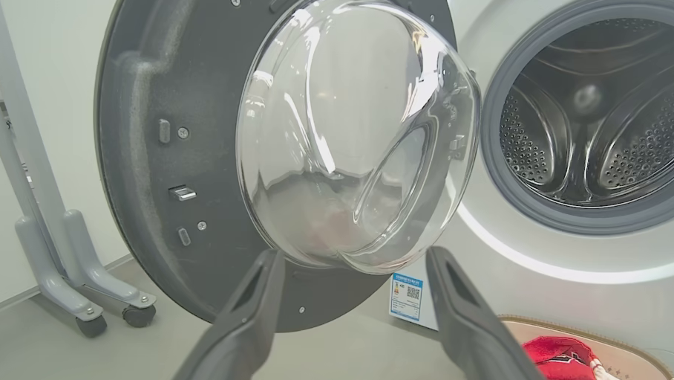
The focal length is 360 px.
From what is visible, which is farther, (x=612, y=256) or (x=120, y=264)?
(x=120, y=264)

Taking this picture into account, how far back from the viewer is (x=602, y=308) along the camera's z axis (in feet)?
1.81

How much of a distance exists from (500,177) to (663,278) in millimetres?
280

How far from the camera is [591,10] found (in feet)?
1.58

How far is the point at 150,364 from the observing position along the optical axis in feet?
1.89

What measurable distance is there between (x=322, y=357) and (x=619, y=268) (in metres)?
0.52

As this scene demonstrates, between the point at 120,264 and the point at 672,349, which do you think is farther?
the point at 120,264

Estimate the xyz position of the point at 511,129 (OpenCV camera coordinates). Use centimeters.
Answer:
(29.0, -10.0, 59.5)

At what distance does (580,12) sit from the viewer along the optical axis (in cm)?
48.9

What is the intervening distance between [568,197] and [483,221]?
0.14 m

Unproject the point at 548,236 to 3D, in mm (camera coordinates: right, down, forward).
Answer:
(352, 78, 580)

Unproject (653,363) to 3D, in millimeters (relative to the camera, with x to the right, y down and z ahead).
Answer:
(454, 246, 469)

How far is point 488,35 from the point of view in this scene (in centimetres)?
54.9

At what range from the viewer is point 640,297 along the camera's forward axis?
0.52 m

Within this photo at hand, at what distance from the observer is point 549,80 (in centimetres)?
55.3

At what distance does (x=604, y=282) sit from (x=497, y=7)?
45.2 cm

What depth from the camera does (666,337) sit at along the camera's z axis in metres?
0.52

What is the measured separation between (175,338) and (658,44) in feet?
2.79

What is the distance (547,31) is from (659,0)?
0.13 metres

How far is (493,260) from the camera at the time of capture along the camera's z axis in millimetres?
616
